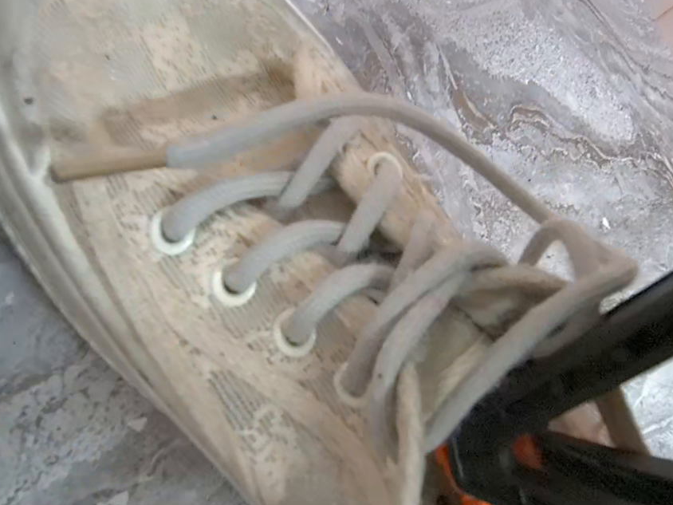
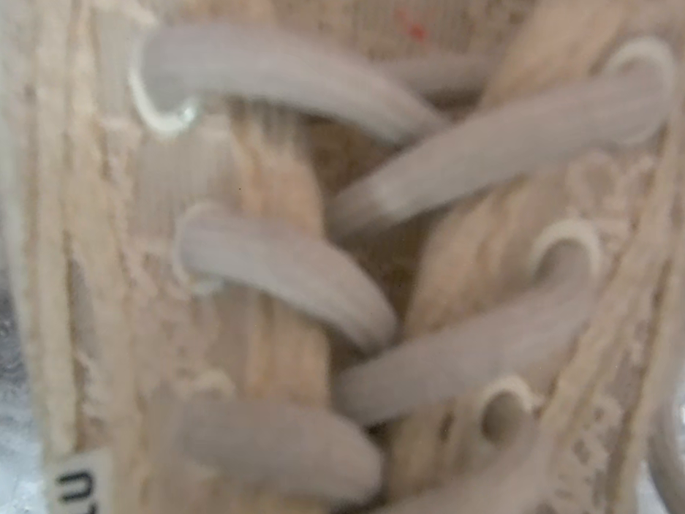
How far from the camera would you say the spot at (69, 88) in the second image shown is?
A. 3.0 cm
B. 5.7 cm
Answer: B
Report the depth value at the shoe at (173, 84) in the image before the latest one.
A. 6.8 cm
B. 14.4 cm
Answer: B
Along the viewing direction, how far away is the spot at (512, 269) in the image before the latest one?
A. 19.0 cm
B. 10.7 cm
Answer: B
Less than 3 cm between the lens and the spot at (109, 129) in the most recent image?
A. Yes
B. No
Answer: B
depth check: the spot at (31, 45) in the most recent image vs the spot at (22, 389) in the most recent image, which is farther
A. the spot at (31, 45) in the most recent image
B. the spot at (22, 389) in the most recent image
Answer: B
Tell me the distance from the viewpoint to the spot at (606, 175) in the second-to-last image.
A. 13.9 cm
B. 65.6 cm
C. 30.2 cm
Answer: C
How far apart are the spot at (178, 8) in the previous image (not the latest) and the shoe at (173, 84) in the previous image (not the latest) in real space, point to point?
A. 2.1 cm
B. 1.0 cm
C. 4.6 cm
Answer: A
